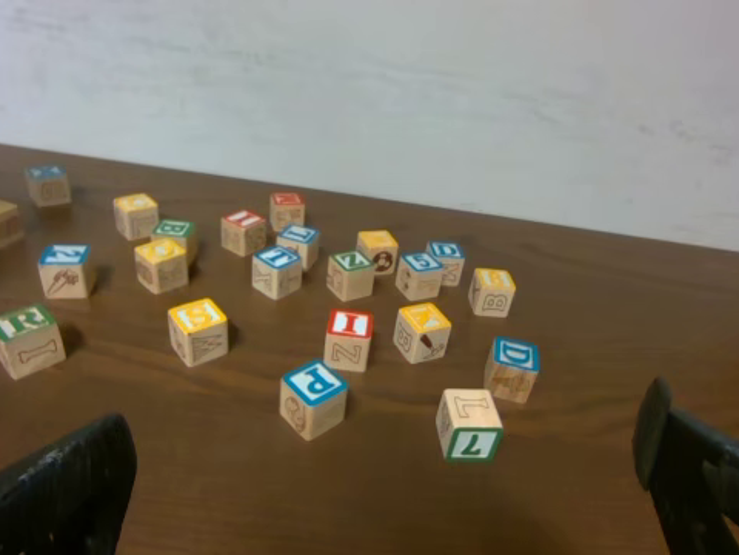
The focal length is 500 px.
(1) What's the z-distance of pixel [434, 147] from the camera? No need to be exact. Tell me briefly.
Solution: Depth: 23 inches.
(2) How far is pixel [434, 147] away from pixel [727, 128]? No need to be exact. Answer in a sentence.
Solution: My estimate is 13 inches.
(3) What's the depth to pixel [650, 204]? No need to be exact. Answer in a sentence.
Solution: I'd estimate 24 inches.
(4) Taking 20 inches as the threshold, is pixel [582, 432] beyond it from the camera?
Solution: no
